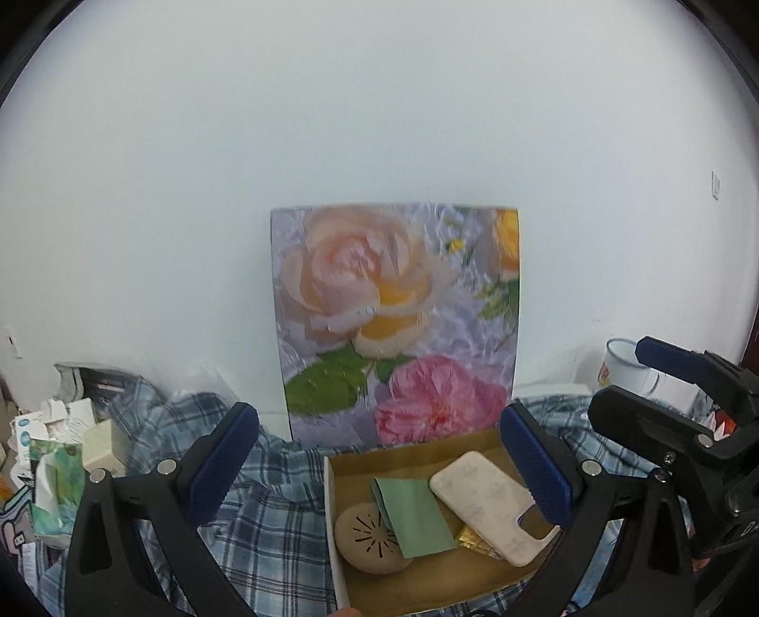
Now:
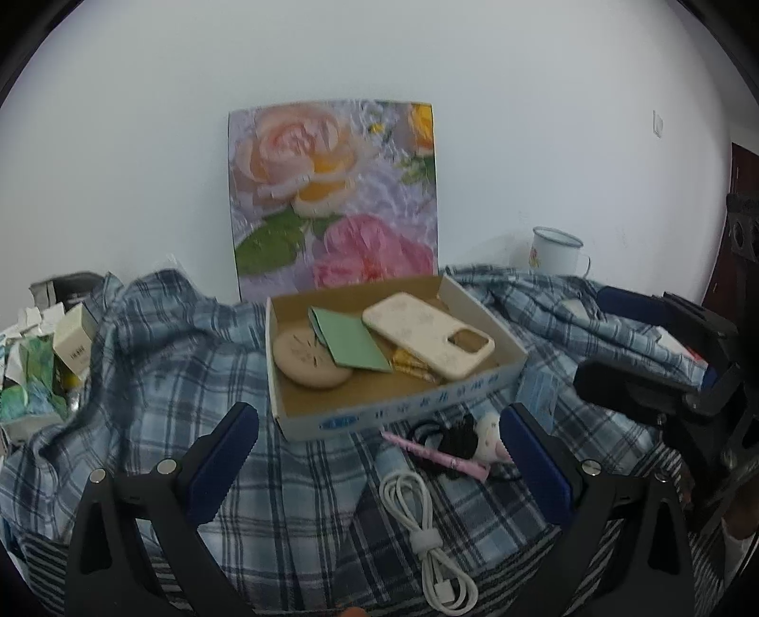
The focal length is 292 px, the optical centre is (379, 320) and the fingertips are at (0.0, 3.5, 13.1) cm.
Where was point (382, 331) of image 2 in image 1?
[451, 505]
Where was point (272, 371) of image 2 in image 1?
[333, 553]
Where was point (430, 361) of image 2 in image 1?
[498, 548]
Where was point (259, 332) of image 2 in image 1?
[315, 491]
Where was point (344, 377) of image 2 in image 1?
[408, 562]
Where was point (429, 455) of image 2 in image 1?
out of view
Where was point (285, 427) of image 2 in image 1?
out of view
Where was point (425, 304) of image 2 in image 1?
[497, 470]
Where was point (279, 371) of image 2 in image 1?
[341, 557]
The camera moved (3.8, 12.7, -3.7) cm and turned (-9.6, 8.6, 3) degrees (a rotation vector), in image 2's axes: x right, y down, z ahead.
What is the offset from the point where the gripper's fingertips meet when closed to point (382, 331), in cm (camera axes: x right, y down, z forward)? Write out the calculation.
Same point in image 1: (451, 505)
Lens distortion: too large to triangulate
Depth by eye ≈ 31.4 cm
Right of the camera = (x − centre x) × depth / focal length = (382 − 379) × 31.4 / 292 = 0.3 cm
Down from the camera = (y − centre y) × depth / focal length = (331 − 320) × 31.4 / 292 = 1.2 cm
Offset = (right, down, depth) − fingertips = (0.3, 1.2, 31.4) − (0.0, 3.5, 13.1) = (0.3, -2.3, 18.3) cm
Would the fingertips close on that exact spot? no
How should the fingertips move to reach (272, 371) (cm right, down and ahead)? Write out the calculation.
Same point in image 1: (333, 553)
Lens distortion: too large to triangulate
Depth by eye ≈ 23.1 cm
Right of the camera ≈ -9.0 cm
Down from the camera ≈ 4.3 cm
Offset = (right, down, depth) − fingertips = (-9.0, 4.3, 23.1) − (0.0, 3.5, 13.1) = (-9.0, 0.8, 10.0) cm
Would the fingertips close on that exact spot? no
